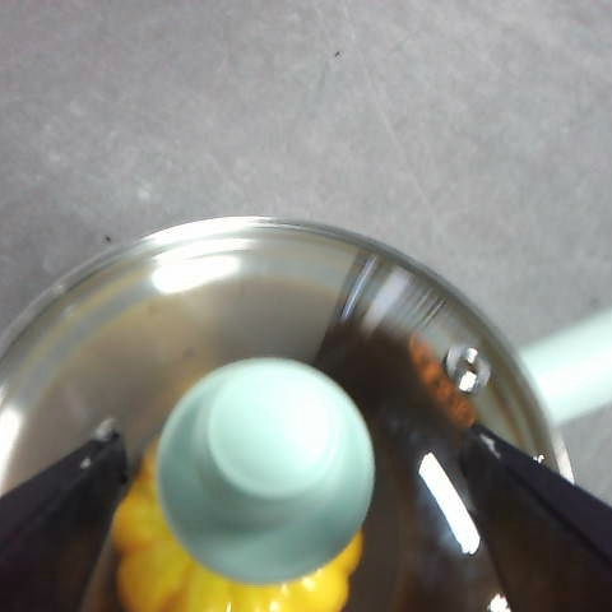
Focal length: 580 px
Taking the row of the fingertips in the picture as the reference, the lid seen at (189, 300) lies above it.
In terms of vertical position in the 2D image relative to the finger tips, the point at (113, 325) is further up.
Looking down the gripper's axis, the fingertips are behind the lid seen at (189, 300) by 0.055 meters.
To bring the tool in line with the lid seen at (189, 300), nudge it left.
